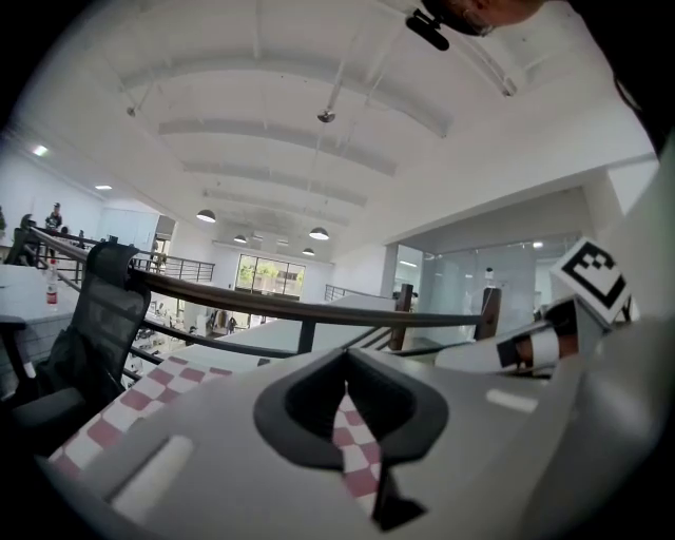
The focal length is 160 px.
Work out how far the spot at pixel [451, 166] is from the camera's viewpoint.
1.63 metres
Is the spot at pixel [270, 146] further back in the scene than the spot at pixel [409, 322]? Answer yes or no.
Yes
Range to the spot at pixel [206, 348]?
1.44 metres
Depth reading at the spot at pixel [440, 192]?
1.84 metres
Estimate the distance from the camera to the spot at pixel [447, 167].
1.70 metres
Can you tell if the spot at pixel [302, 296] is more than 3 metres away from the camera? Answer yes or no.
Yes
